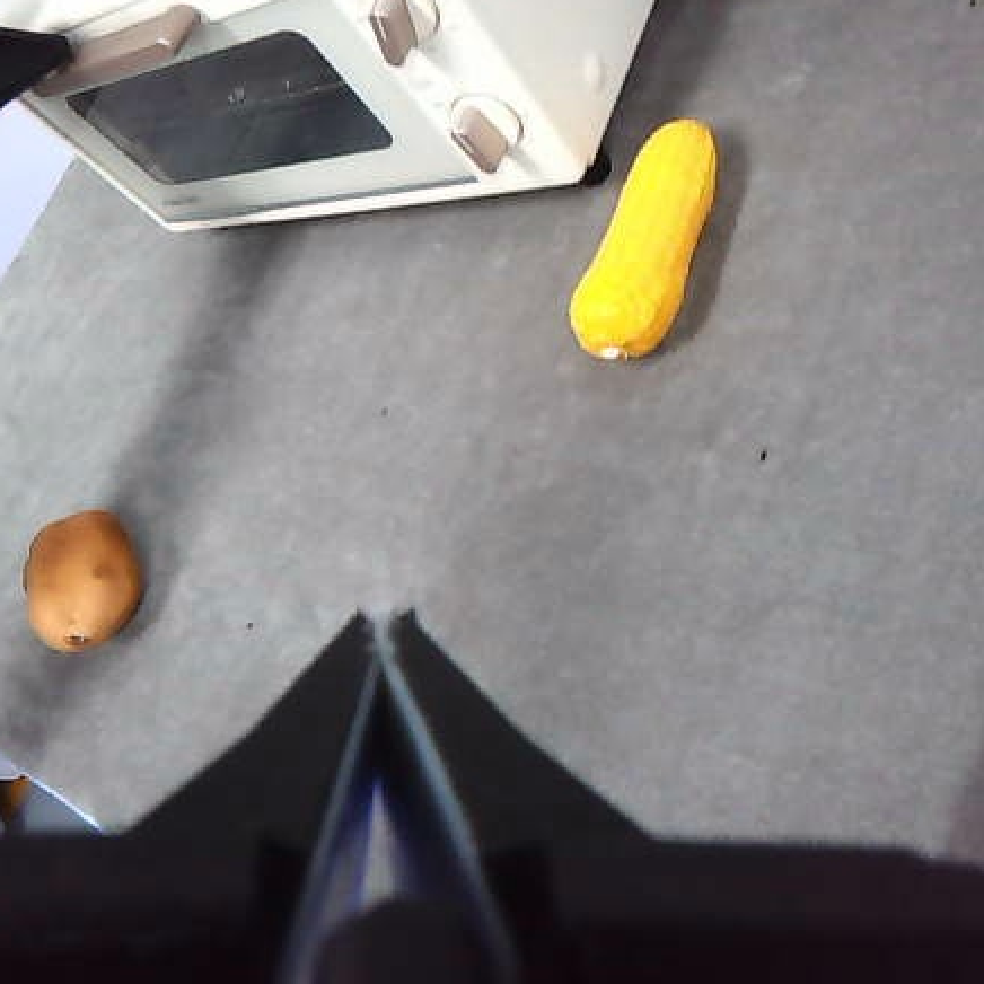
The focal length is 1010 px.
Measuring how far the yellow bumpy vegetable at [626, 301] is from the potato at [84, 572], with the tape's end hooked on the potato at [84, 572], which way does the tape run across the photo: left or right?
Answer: right
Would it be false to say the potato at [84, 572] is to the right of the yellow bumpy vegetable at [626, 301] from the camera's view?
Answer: yes
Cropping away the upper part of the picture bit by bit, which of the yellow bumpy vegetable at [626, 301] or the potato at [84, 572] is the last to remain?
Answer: the potato
